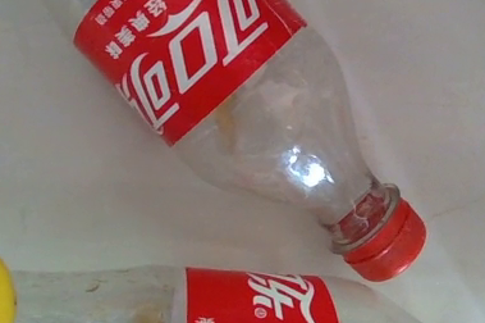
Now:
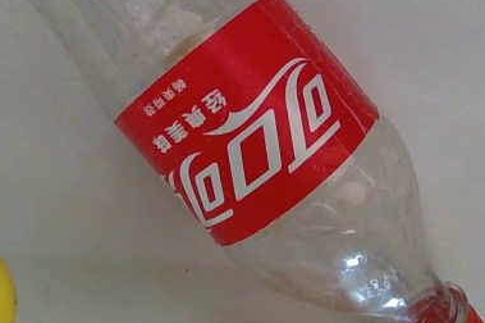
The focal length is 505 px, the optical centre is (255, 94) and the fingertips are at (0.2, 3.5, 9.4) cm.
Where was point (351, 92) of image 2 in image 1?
[279, 3]
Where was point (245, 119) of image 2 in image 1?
[183, 20]
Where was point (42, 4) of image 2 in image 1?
out of view
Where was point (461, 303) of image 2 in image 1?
[394, 195]
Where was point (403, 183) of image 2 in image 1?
[331, 82]
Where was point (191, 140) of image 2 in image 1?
[138, 42]
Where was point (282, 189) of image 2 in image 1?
[218, 79]
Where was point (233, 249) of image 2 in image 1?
[183, 146]
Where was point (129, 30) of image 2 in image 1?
out of view
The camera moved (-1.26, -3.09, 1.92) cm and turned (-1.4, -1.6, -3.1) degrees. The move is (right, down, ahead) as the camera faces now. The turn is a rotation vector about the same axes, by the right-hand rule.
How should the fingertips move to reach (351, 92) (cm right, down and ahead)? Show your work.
Same point in image 1: (279, 3)
Lens distortion: small
With the camera's turn undone = (279, 3) rotated by (1.4, 1.6, 3.1) degrees = (299, -8)
Parallax in y = -8 - 92 = -100 px
Pixels from centre = -8 - 94 = -102 px
Depth = (focal length * move down - pixels from centre * move ahead) / parallax = (505 * (-3.09) - (-102) * 1.92) / (-100) = (-1560.45 - (-195.84)) / (-100) = -1364.61 / (-100) = 13.6 cm
Right of the camera = (x - centre x) * depth / focal length = (351 - 255) * 13.6 / 505 = 2.6 cm
Down from the camera = (y - centre y) * depth / focal length = (92 - 94) * 13.6 / 505 = -0.1 cm
From the fingertips = (right, down, depth) - fingertips = (2.6, -0.1, 13.6) - (0.2, 3.5, 9.4) = (2.4, -3.6, 4.2) cm
Between the fingers? no
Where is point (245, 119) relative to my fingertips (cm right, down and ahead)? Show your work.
Same point in image 1: (183, 20)
Lens distortion: small
With the camera's turn undone = (183, 20) rotated by (1.4, 1.6, 3.1) degrees = (202, 4)
Parallax in y = 4 - 119 = -115 px
Pixels from centre = 4 - 94 = -90 px
Depth = (focal length * move down - pixels from centre * move ahead) / parallax = (505 * (-3.09) - (-90) * 1.92) / (-115) = (-1560.45 - (-172.8)) / (-115) = -1387.65 / (-115) = 12.1 cm
Right of the camera = (x - centre x) * depth / focal length = (245 - 255) * 12.1 / 505 = -0.2 cm
Down from the camera = (y - centre y) * depth / focal length = (119 - 94) * 12.1 / 505 = 0.6 cm
From the fingertips = (right, down, depth) - fingertips = (-0.2, 0.6, 12.1) - (0.2, 3.5, 9.4) = (-0.4, -2.9, 2.7) cm
Between the fingers? no
